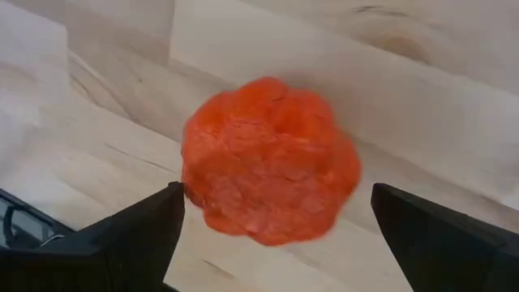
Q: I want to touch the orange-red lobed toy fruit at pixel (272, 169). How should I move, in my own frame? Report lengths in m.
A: left by 0.005; up by 0.014; back by 0.007
